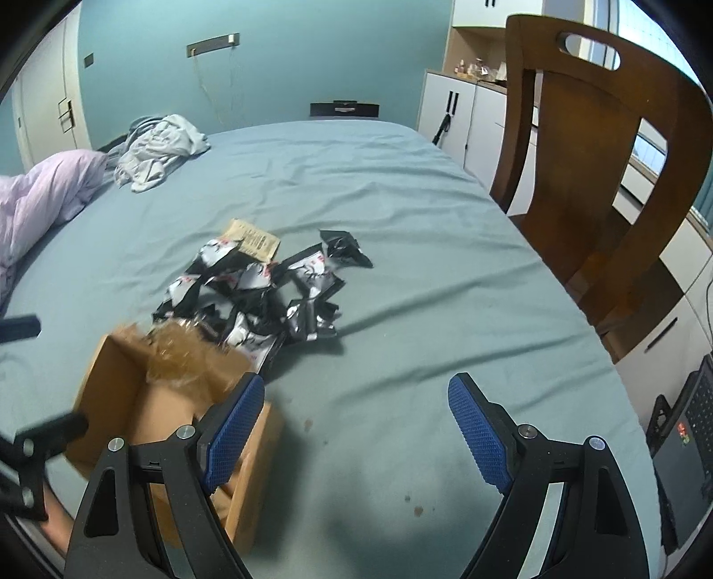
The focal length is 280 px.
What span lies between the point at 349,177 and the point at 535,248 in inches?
16.45

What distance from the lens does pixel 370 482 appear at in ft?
0.640

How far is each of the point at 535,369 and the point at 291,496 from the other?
0.943ft

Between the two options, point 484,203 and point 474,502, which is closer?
point 474,502

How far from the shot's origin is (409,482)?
19.5 cm

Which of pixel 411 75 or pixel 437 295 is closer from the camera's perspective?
pixel 437 295

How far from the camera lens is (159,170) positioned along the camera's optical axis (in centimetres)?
48.8

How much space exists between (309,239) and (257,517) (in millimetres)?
338

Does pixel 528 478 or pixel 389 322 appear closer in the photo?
pixel 528 478

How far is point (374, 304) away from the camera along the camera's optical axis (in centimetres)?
30.9

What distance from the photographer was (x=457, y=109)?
1.178m

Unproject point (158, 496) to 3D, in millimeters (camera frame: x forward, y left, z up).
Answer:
(156, 184, -181)

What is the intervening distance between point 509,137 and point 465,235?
284 millimetres

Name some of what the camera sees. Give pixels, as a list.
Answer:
- wooden chair (593,165)

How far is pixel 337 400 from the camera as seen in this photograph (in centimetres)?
24.0

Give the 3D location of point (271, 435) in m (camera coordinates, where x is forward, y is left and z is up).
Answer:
(0.175, 0.061, -0.095)

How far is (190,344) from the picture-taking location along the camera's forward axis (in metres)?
0.165

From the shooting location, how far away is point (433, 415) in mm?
234
